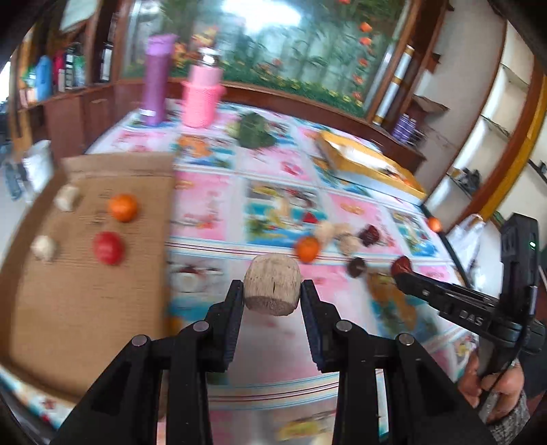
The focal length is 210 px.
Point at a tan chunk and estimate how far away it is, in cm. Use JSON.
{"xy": [272, 289], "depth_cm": 10.5}
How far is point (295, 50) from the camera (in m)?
0.96
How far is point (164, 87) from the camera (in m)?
0.34
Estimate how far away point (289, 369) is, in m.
0.15
